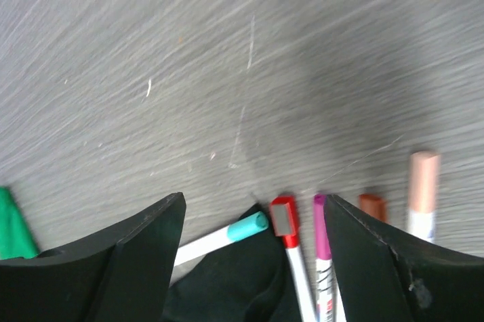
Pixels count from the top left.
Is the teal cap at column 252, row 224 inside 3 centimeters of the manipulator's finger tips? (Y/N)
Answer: N
